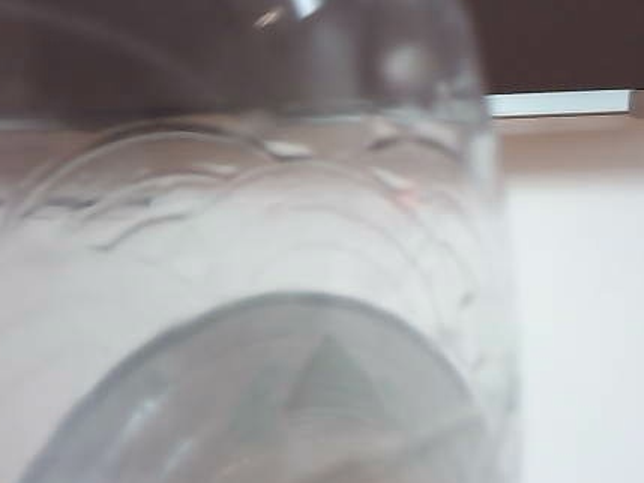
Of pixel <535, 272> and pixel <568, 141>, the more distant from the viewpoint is pixel <568, 141>.
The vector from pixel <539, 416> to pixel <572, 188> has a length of seven inches.
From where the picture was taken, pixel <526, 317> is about eleven inches away.
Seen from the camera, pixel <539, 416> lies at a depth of nine inches.
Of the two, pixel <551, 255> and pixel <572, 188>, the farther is pixel <572, 188>.
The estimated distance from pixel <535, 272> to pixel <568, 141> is six inches.
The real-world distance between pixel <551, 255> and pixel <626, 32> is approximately seven inches.
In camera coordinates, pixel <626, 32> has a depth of seventeen inches.
